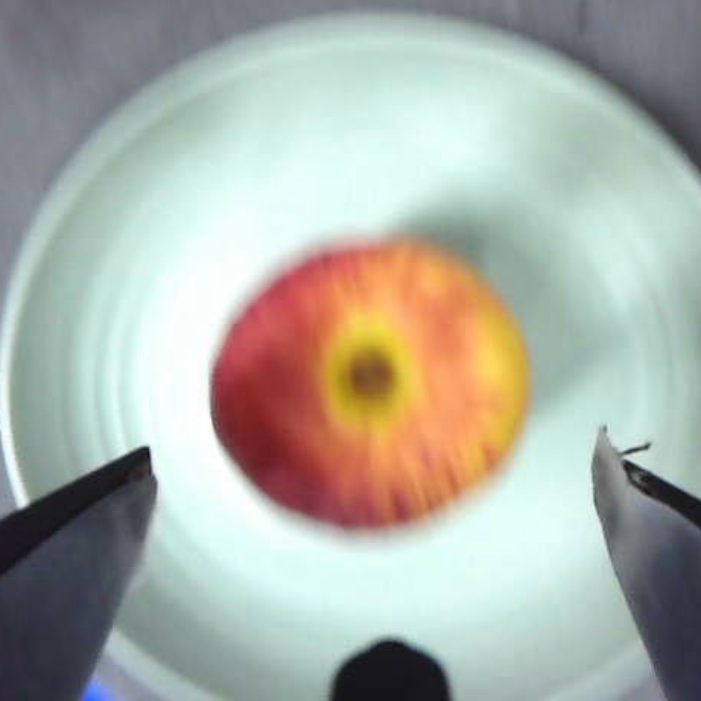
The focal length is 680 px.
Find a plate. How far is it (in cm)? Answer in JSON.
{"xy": [154, 198], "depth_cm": 19.6}
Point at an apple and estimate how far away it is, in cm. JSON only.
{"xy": [368, 380], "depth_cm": 13.6}
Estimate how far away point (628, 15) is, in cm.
19.1
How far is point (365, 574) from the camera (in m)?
0.206
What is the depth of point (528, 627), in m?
0.194
